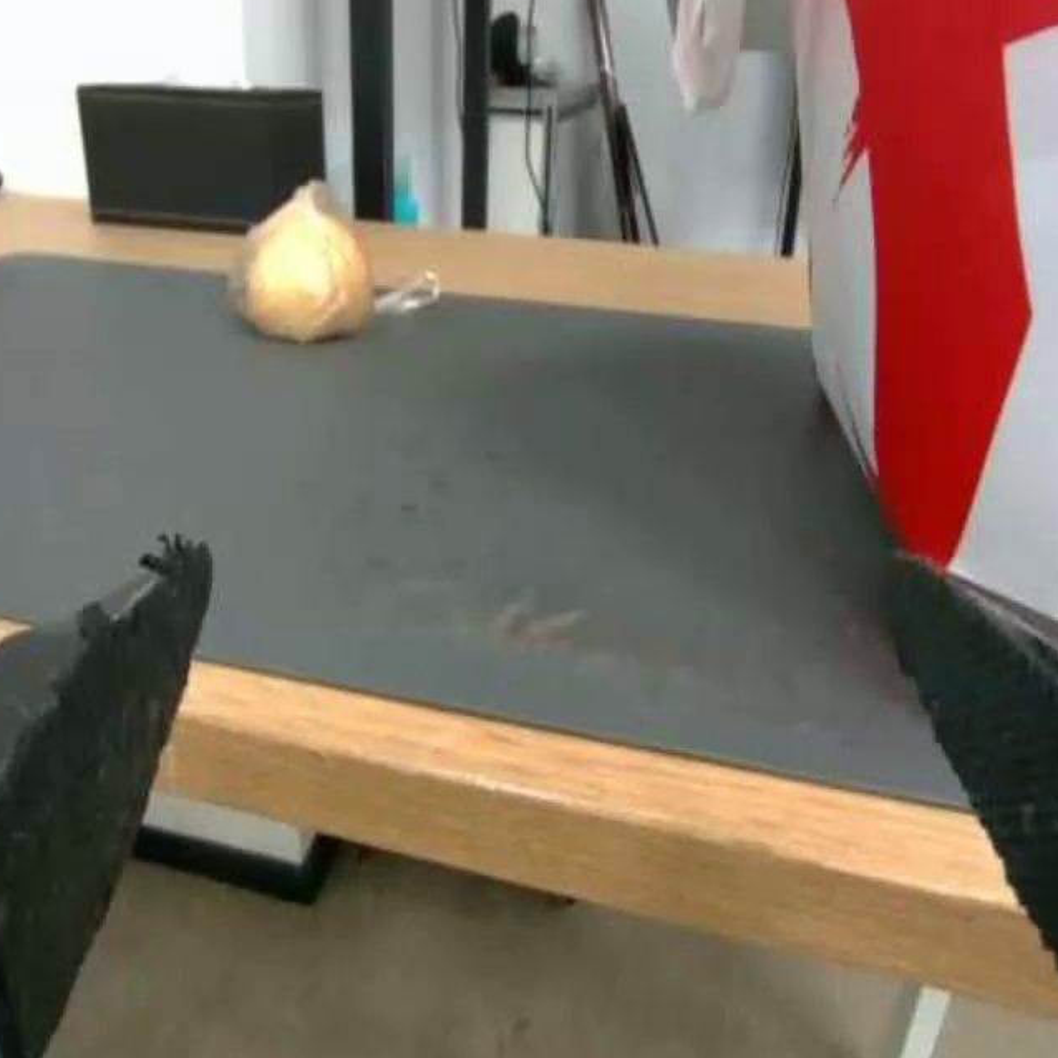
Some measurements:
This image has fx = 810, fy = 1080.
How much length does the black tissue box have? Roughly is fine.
Approx. 23 centimeters
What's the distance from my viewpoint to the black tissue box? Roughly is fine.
Approx. 76 centimeters
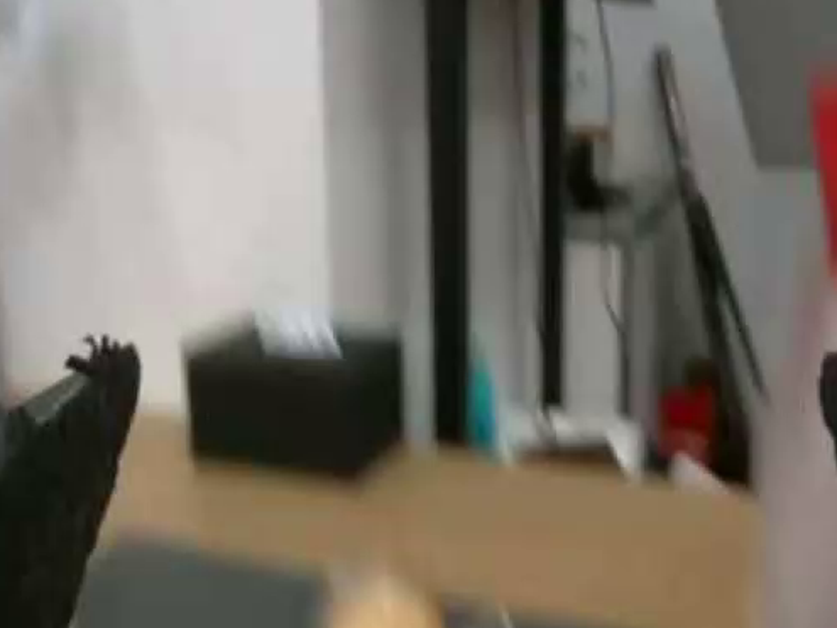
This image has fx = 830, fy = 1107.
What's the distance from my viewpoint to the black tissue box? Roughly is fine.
Approx. 83 centimeters
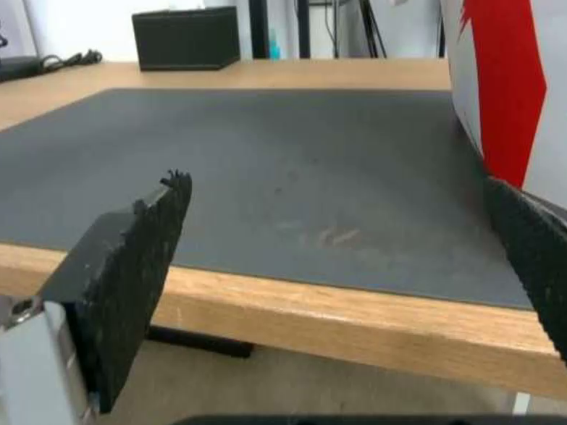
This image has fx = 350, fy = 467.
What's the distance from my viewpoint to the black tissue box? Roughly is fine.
Approx. 76 centimeters
